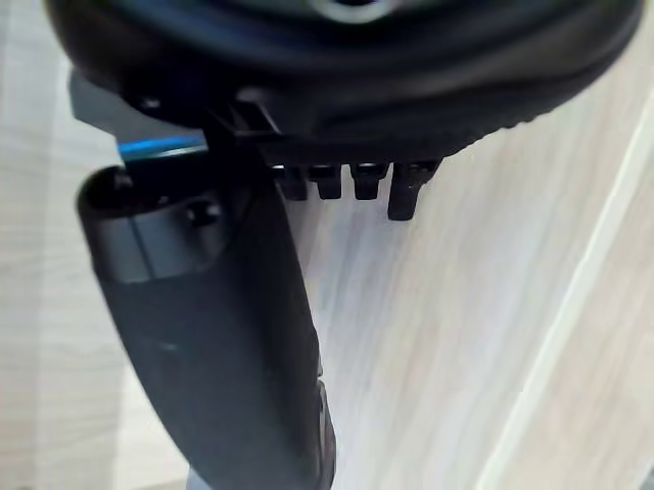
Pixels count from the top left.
Between the surface at [632, 453] and the surface at [365, 425], the more distant from the lens is the surface at [365, 425].
The surface at [390, 74] is at a depth of 4.5 cm.
In this image, the depth of the surface at [546, 114] is roughly 13.2 cm.
The z-distance from the camera to the surface at [452, 448] is 15.8 cm.
The distance between the camera and the surface at [287, 405] comes out to 6.7 cm.
The surface at [518, 57] sits 4.4 cm from the camera.
